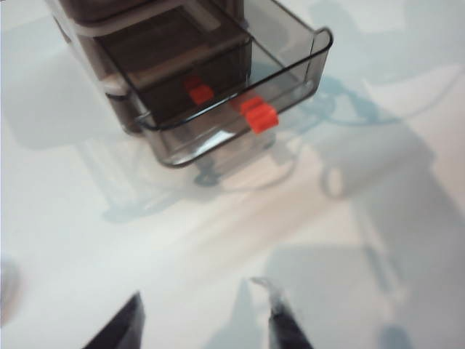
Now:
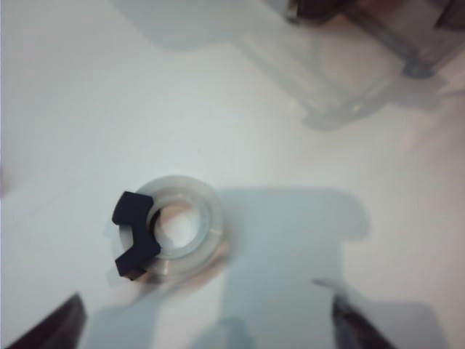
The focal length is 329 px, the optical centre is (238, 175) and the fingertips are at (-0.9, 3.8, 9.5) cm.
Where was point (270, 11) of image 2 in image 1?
[116, 121]
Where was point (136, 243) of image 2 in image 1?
out of view
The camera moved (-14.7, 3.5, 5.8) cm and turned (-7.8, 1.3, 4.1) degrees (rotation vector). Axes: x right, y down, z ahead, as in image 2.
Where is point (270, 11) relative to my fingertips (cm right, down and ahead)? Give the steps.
Same point in image 1: (116, 121)
Lens distortion: small
With the camera's turn undone = (116, 121) rotated by (7.8, -1.3, -4.1) degrees = (98, 83)
Disparity in x = 98 - 270 = -172 px
Pixels from centre = 98 - 238 = -140 px
Depth = (focal length × move right - pixels from centre × move ahead) / disparity = (329 × (-14.7) - (-140) × 5.8) / (-172) = (-4836.3 - (-812)) / (-172) = -4024.3 / (-172) = 23.4 cm
Right of the camera ≈ 2.3 cm
Down from the camera ≈ -11.5 cm
Offset = (right, down, depth) - fingertips = (2.3, -11.5, 23.4) - (-0.9, 3.8, 9.5) = (3.2, -15.3, 13.9) cm
Would closing now pinch that exact spot? no
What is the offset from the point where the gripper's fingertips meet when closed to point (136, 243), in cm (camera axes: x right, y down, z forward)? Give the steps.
Same point in image 1: out of view, so can't triangulate
Depth ≈ 15.2 cm
Right of the camera = (x - centre x) × depth / focal length = (136 - 238) × 15.2 / 329 = -4.7 cm
Down from the camera = (y - centre y) × depth / focal length = (243 - 175) × 15.2 / 329 = 3.1 cm
Offset = (right, down, depth) - fingertips = (-4.7, 3.1, 15.2) - (-0.9, 3.8, 9.5) = (-3.8, -0.7, 5.7) cm
Would closing now pinch that exact spot? no
